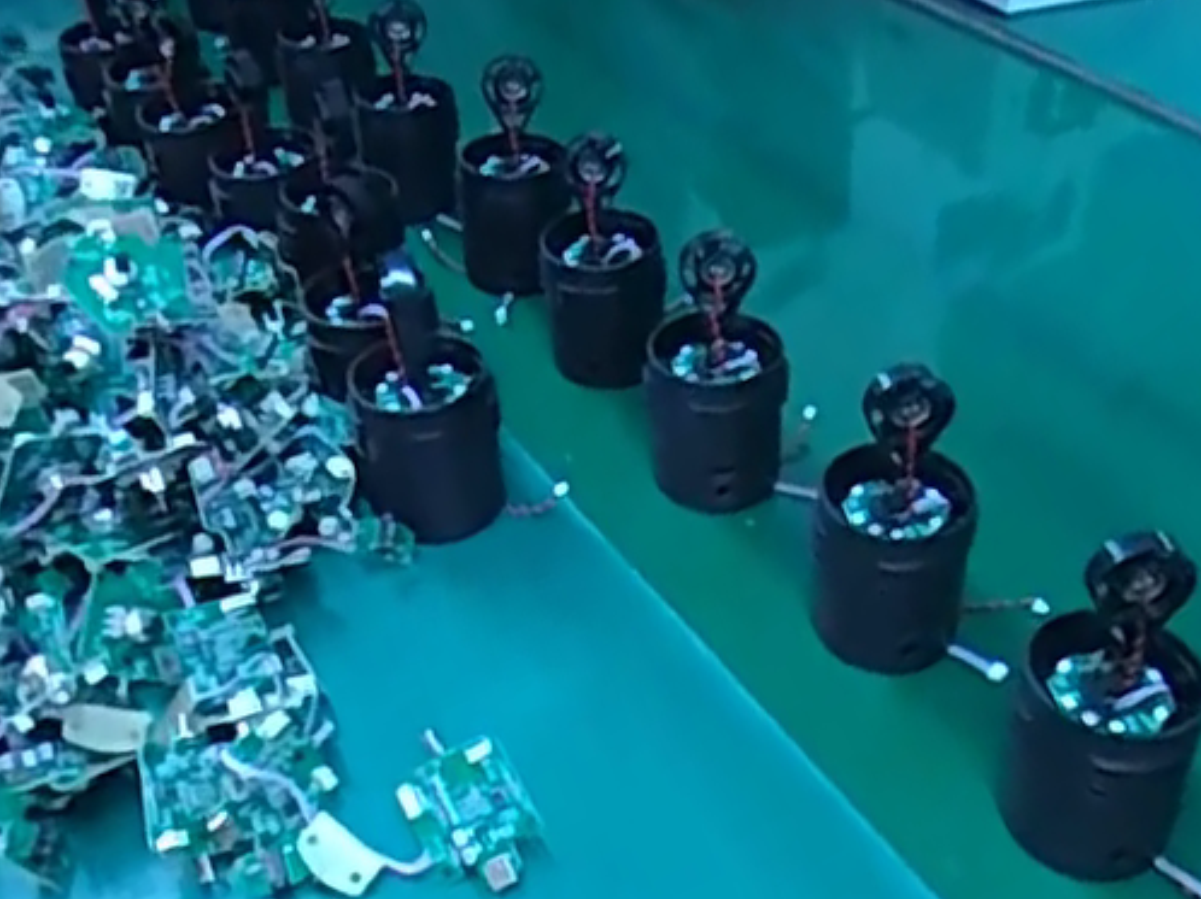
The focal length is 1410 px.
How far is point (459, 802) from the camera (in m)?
0.441
